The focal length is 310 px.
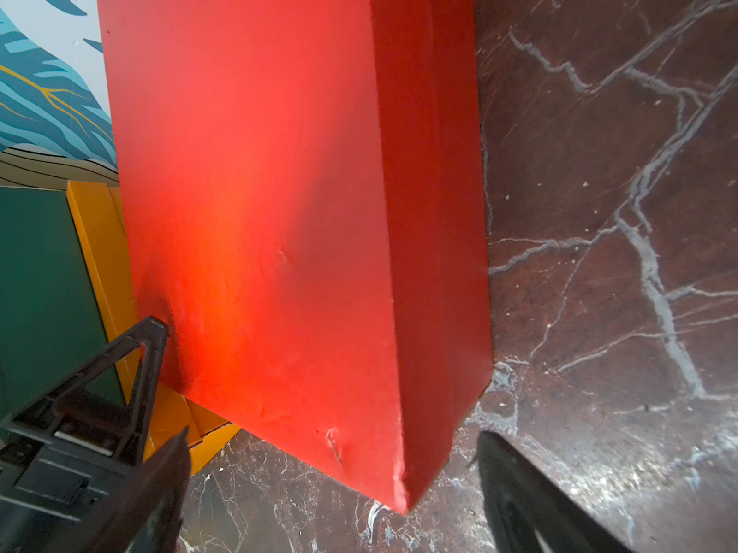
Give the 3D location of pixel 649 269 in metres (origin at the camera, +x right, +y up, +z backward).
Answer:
(0.129, 0.003, -0.162)

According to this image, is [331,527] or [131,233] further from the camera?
[331,527]

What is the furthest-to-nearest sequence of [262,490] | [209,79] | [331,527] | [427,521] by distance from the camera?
[262,490] → [331,527] → [427,521] → [209,79]

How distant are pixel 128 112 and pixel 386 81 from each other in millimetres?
214

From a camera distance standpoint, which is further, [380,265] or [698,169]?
[698,169]

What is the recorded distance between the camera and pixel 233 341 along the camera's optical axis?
15.9 centimetres

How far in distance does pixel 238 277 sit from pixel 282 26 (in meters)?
0.103

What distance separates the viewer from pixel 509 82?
184 mm

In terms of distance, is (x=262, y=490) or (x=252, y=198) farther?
(x=262, y=490)

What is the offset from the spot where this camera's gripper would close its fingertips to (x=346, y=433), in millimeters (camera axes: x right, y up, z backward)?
(2, -7, -25)

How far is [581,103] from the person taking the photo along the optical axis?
168mm

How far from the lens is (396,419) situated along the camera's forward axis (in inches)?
4.23

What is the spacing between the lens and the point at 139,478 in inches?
2.74

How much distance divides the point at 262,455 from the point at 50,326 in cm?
25.3

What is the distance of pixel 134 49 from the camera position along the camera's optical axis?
190 millimetres

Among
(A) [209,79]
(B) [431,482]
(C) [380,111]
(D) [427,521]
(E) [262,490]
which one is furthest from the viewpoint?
(E) [262,490]

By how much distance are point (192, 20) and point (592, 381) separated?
27.3cm

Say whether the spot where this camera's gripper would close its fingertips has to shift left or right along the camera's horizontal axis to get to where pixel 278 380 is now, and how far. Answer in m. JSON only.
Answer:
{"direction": "left", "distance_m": 0.031}

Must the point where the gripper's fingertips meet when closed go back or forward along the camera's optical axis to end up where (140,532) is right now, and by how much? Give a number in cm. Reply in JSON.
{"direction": "back", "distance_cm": 2.7}

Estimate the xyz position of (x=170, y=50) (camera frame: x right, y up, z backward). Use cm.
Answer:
(-11.5, 12.2, -16.5)

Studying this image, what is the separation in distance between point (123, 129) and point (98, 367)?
0.163 meters

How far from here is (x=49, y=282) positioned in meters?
0.281

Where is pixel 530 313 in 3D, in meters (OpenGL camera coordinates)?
(0.091, -0.019, -0.191)

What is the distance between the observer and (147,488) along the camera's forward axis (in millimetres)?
69

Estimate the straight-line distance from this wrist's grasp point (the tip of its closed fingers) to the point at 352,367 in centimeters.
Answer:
2.7

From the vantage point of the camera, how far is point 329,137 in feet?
0.362

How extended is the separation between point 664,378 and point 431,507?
16.7 cm
